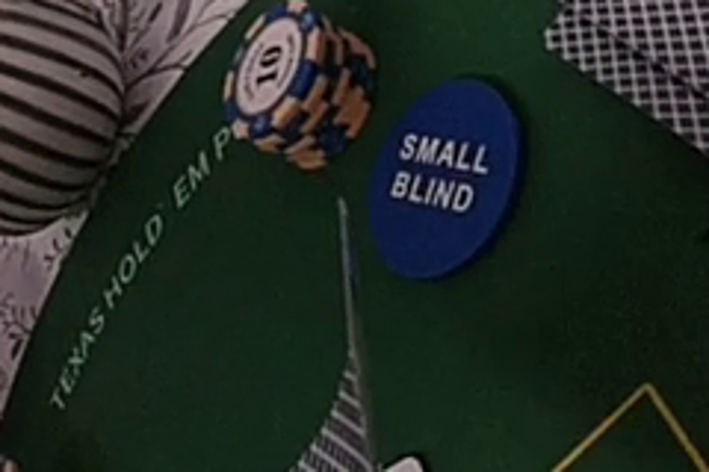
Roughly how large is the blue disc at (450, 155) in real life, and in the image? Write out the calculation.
Real size ~ 4.7 cm
Edges: (426, 278), (466, 81)
Size in the image = sqrt((466 - 426)**2 + (278 - 81)**2) = 201 px
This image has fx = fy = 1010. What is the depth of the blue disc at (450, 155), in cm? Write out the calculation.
Depth = focal length * real size / size in the image = 1010 * 4.7 / 201 = 23.6 cm
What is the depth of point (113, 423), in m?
0.313
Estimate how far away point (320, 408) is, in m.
0.242
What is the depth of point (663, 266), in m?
0.185
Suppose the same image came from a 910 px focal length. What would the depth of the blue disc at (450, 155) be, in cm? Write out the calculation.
Depth = focal length * real size / size in the image = 910 * 4.7 / 201 = 21.3 cm
